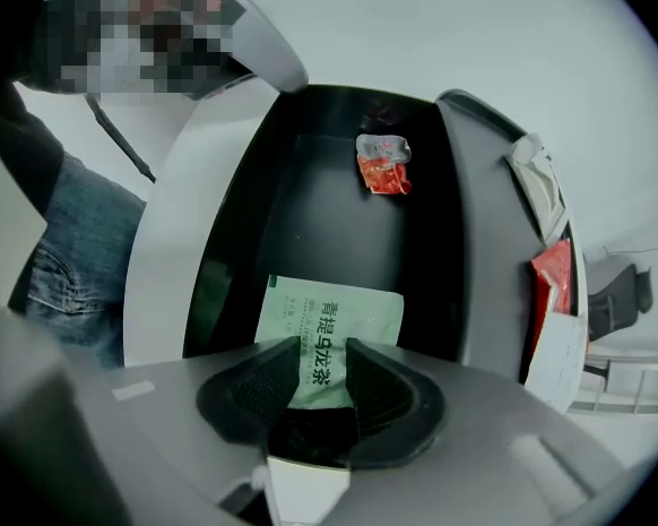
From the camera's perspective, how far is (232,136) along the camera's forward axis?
15.6 centimetres

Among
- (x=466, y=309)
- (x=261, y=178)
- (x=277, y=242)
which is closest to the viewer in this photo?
(x=466, y=309)

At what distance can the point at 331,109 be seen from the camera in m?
0.12

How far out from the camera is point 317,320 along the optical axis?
107mm

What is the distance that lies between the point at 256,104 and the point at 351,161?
16.9 cm

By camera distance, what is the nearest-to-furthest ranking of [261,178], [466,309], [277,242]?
[466,309]
[261,178]
[277,242]

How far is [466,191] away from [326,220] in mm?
99

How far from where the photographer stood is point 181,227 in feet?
0.44

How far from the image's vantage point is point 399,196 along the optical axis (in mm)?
137

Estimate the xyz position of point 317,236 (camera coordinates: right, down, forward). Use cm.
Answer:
(-0.9, -2.1, 13.3)

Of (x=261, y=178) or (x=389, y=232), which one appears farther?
(x=389, y=232)

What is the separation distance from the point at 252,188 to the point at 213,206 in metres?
0.07

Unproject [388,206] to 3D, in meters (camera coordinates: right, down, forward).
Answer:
(0.051, -0.048, 0.137)

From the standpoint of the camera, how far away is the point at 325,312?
108mm

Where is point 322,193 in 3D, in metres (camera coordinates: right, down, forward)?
(-0.005, -0.059, 0.139)

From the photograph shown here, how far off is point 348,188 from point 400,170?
0.161 ft

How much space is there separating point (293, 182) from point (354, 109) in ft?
0.28

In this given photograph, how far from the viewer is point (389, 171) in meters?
0.12

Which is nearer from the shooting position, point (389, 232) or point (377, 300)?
point (377, 300)

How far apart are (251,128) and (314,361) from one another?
24.4 cm

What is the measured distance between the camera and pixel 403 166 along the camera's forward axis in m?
0.13

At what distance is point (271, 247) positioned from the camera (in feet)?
0.43

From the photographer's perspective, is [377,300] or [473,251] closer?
[473,251]
